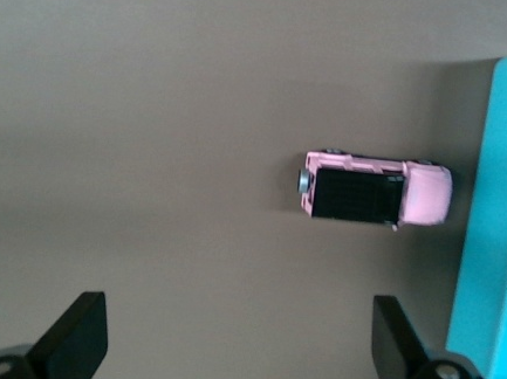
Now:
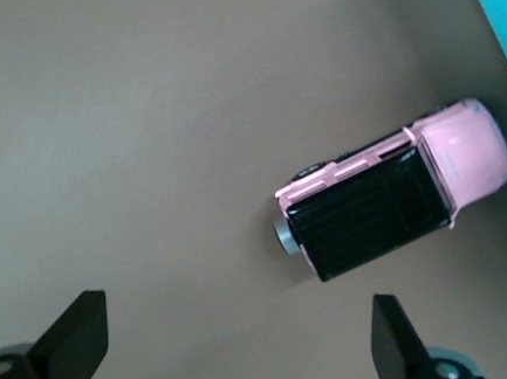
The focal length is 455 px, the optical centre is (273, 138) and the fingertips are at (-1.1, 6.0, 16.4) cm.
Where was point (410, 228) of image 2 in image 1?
[374, 217]
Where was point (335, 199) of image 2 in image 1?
[346, 178]
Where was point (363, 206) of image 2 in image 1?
[357, 190]
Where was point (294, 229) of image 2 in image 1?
[313, 181]
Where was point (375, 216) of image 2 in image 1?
[360, 200]
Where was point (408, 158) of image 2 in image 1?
[397, 180]
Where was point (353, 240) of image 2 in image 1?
[341, 205]
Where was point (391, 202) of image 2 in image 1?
[374, 197]
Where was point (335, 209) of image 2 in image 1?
[343, 183]
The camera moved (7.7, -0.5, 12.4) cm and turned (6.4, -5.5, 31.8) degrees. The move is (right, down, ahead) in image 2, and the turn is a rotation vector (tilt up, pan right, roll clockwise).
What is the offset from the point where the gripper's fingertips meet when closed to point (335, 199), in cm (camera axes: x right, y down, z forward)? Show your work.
In image 1: (346, 178)
Lens distortion: small
Without the rotation = (346, 178) rotated by (-6.4, 5.5, -31.8) degrees = (415, 170)
Disparity in x = 415 - 335 = 80 px
Pixels from centre = 415 - 273 = 142 px
Depth = (focal length * move right - pixels from centre * move ahead) / disparity = (455 * 7.7 - 142 * 12.4) / 80 = (3503.5 - 1760.8) / 80 = 1742.7 / 80 = 21.8 cm
Right of the camera = (x - centre x) * depth / focal length = (335 - 273) * 21.8 / 455 = 3.0 cm
Down from the camera = (y - centre y) * depth / focal length = (199 - 138) * 21.8 / 455 = 2.9 cm
Offset = (right, down, depth) - fingertips = (3.0, 2.9, 21.8) - (-1.1, 6.0, 16.4) = (4.1, -3.1, 5.4) cm
If I closed now, would that point be between the fingertips? no
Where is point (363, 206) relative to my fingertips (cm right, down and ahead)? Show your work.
In image 1: (357, 190)
Lens distortion: small
Without the rotation = (357, 190) rotated by (-6.4, 5.5, -31.8) degrees = (432, 175)
Disparity in x = 432 - 363 = 69 px
Pixels from centre = 432 - 273 = 159 px
Depth = (focal length * move right - pixels from centre * move ahead) / disparity = (455 * 7.7 - 159 * 12.4) / 69 = (3503.5 - 1971.6) / 69 = 1531.9 / 69 = 22.2 cm
Right of the camera = (x - centre x) * depth / focal length = (363 - 273) * 22.2 / 455 = 4.4 cm
Down from the camera = (y - centre y) * depth / focal length = (206 - 138) * 22.2 / 455 = 3.3 cm
Offset = (right, down, depth) - fingertips = (4.4, 3.3, 22.2) - (-1.1, 6.0, 16.4) = (5.5, -2.7, 5.8) cm
If I closed now, would that point be between the fingertips? no
